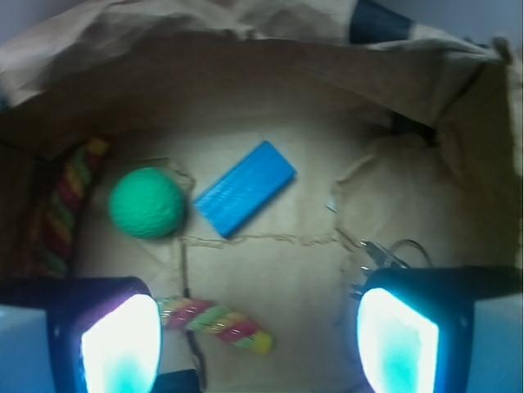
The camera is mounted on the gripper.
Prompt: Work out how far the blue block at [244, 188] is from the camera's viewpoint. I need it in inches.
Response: 6.7 inches

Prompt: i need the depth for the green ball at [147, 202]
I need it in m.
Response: 0.143 metres

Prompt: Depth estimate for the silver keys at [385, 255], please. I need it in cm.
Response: 17.4 centimetres

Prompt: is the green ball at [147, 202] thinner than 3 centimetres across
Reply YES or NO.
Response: NO

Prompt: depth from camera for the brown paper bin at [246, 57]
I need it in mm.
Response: 139 millimetres

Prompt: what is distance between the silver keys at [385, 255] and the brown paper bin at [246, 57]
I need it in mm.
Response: 147 millimetres

